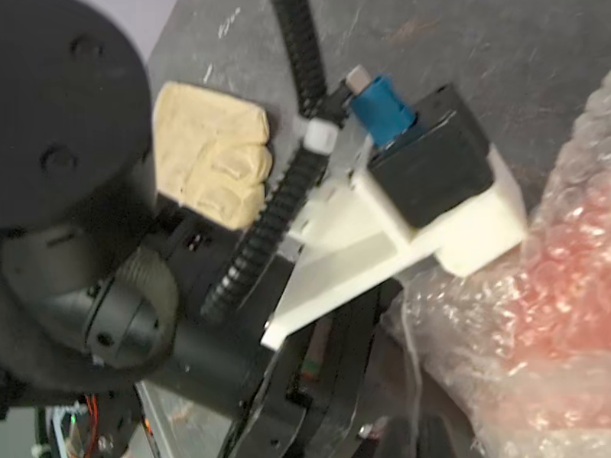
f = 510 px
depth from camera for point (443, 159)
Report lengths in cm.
around 14.5 cm
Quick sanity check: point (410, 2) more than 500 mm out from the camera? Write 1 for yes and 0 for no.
0
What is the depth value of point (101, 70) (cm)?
around 12.8 cm
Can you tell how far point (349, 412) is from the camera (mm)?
around 182 mm
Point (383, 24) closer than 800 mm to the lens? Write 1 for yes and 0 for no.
1
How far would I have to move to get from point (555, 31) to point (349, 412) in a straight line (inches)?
around 8.4 in
